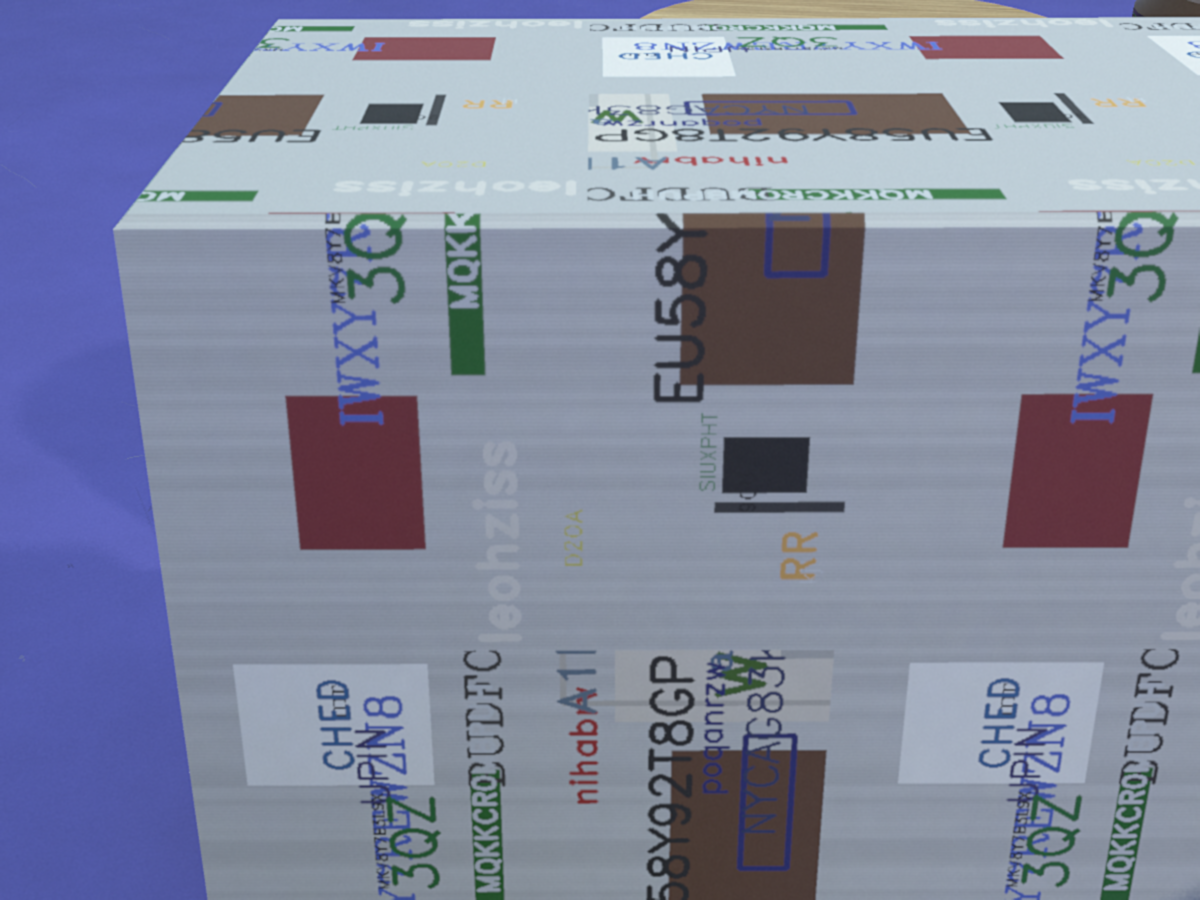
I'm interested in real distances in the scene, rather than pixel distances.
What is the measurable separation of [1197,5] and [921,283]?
8.00 inches

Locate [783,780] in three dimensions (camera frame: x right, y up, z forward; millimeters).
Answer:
(15, -27, 134)

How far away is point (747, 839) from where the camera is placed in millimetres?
137

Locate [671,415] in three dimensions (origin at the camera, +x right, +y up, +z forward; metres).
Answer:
(0.005, 0.002, 0.119)

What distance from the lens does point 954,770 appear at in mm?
133

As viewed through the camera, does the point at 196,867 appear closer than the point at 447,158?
No

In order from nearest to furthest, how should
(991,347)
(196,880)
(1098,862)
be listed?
(991,347) → (1098,862) → (196,880)

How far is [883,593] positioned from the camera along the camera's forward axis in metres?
0.126

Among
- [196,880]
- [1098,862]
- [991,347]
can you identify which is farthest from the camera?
[196,880]

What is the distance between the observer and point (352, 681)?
0.129 m

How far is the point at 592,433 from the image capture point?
0.120m

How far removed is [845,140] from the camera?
128 millimetres

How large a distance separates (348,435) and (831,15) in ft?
0.594

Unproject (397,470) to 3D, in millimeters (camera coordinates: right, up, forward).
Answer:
(-15, -2, 121)

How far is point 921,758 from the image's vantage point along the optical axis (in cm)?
13.3

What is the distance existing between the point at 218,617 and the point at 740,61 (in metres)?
0.069

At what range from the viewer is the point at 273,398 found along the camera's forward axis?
0.118 m

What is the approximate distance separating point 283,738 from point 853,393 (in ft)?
0.173

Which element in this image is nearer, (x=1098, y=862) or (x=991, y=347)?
(x=991, y=347)

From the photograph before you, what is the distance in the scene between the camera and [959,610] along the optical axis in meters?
0.127

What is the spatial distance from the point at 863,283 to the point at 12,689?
0.268 m

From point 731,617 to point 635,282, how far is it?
28 millimetres
